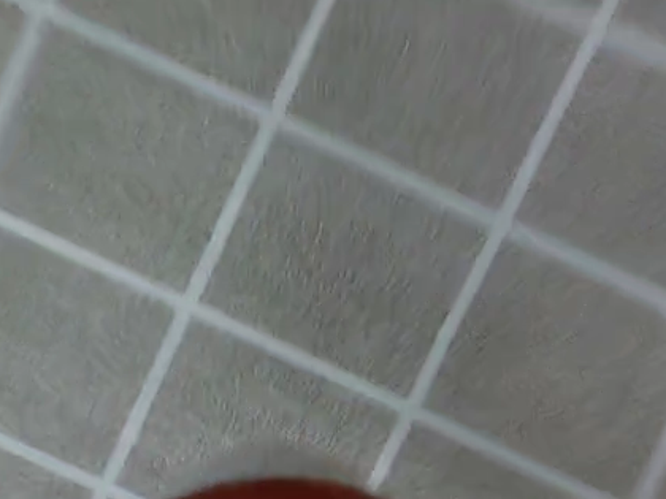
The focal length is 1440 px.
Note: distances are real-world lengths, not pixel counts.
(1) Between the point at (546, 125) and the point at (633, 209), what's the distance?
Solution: The direct distance between the point at (546, 125) and the point at (633, 209) works out to 23 millimeters.
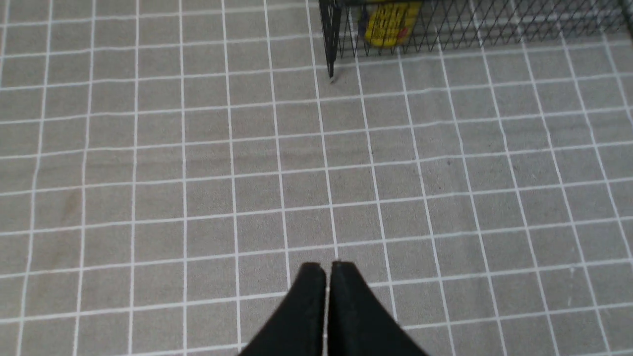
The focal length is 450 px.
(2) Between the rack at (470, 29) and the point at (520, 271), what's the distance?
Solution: The direct distance between the rack at (470, 29) and the point at (520, 271) works out to 272 millimeters.
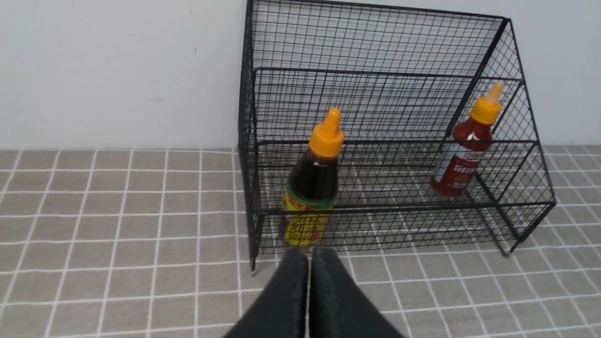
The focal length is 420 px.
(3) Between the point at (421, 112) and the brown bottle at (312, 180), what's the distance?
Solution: The direct distance between the point at (421, 112) and the brown bottle at (312, 180) works out to 325 millimeters.
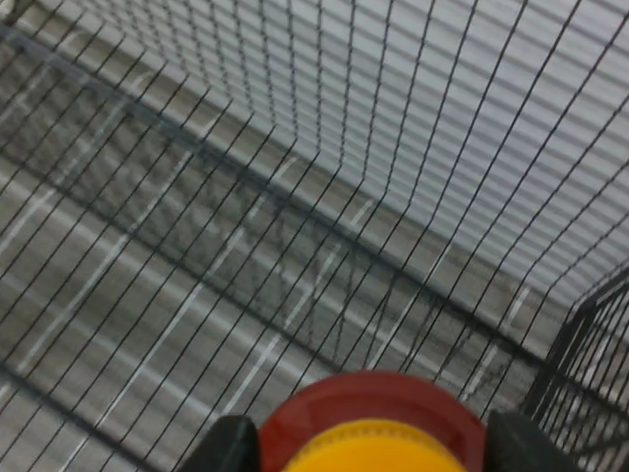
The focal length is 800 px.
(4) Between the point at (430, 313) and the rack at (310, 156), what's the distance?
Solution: The direct distance between the point at (430, 313) and the rack at (310, 156) works out to 104 millimeters.
